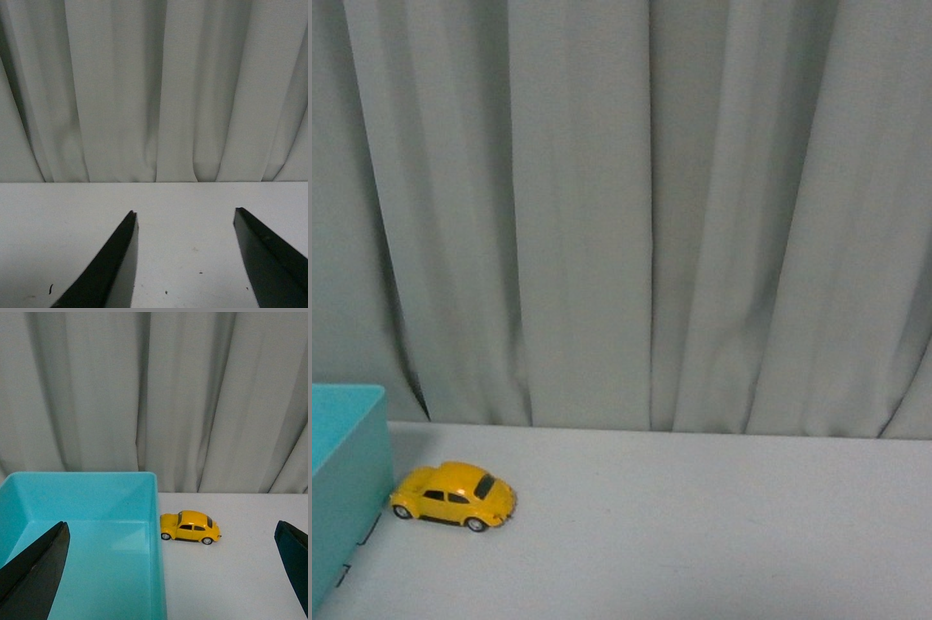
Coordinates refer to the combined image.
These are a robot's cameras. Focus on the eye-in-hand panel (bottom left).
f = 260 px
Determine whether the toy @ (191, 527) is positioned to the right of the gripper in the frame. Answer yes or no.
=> yes
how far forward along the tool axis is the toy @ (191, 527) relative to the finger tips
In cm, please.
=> 23.4 centimeters or so.
